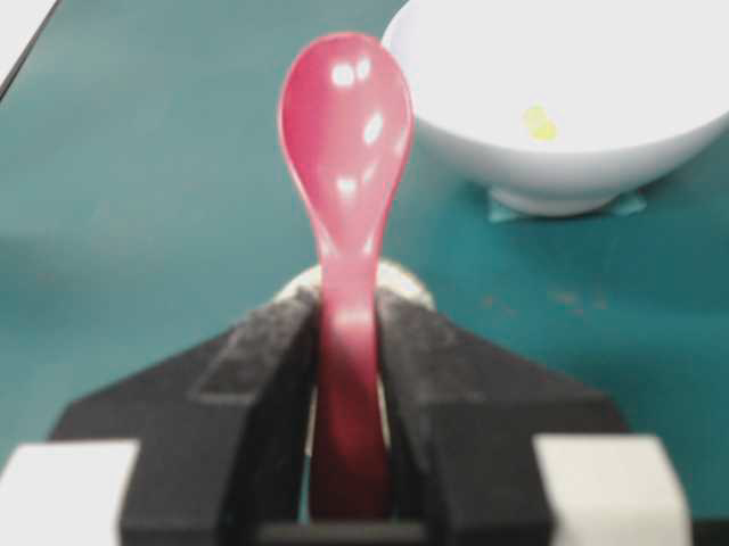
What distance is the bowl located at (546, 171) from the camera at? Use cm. Around 26.3 centimetres.
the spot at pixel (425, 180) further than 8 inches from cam Yep.
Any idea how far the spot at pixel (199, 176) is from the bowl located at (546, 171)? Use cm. Around 18.6 centimetres.
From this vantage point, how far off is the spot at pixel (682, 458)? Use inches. Around 9.6 inches.
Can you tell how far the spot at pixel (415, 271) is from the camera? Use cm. Around 31.3 centimetres.
